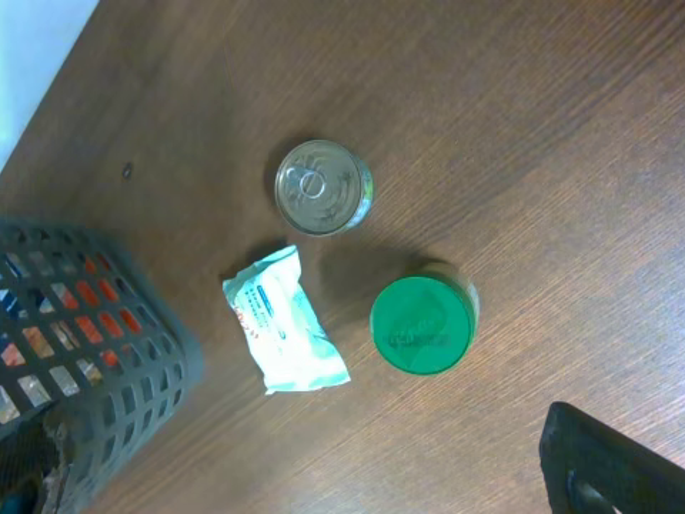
**Quick one: is the packet at (293, 350) leftward of the tool tip?
A. No
B. Yes**
B

**Determine the axial distance between the fingertips and the tuna can at (324, 183).
A. 286mm
B. 173mm**
A

**Compared with the jaws, is the green-lidded jar at (425, 306) on the left or the right?
A. left
B. right**
B

**Gripper aimed at the tuna can at (324, 183), within 16mm?
A. No
B. Yes**
A

**Ignoring left-right and up-down, how far ahead of the fingers along the gripper's pointing direction is the packet at (293, 350)?
A. 386mm
B. 154mm
C. 244mm
D. 98mm**
C

